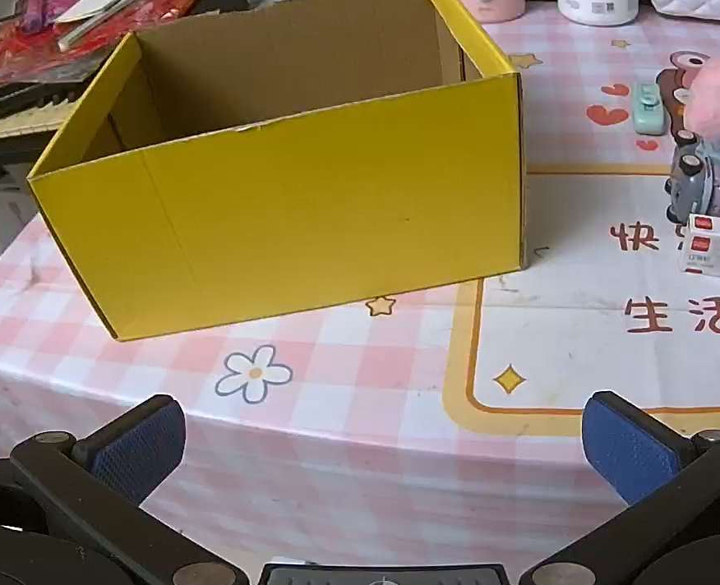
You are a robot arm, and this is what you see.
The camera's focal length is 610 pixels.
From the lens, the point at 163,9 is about 649 millimetres away.
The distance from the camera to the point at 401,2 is 415 millimetres.
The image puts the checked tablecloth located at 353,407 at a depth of 283 millimetres.
